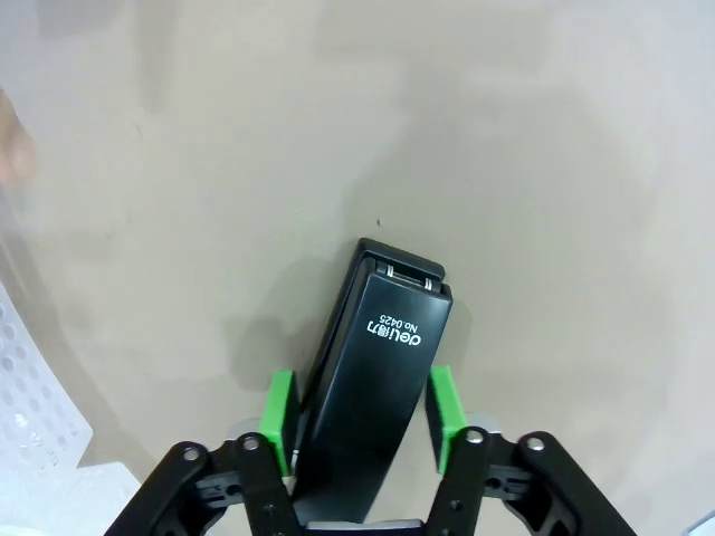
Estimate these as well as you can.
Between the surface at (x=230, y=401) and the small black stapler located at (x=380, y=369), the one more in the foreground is the small black stapler located at (x=380, y=369).
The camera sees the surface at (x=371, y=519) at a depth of 0.20 metres.
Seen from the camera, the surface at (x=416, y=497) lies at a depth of 0.19 metres.
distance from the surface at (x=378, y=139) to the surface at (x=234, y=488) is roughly 0.11 metres
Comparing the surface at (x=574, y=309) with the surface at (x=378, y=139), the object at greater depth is the surface at (x=574, y=309).
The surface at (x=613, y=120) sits 0.12 metres from the camera.
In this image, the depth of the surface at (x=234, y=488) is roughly 0.09 metres.
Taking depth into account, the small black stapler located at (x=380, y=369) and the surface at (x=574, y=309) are 0.09 metres apart.
